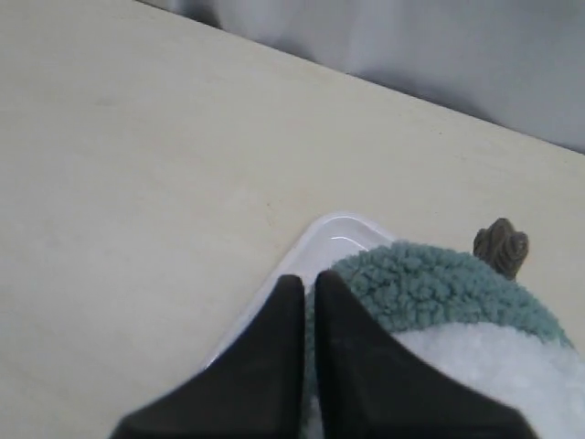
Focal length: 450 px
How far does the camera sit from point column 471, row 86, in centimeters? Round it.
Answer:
37 cm.
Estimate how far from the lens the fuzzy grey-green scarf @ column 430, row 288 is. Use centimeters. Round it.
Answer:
14 cm.
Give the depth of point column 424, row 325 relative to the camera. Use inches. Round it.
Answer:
5 in.
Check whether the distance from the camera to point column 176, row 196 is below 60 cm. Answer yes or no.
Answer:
Yes.
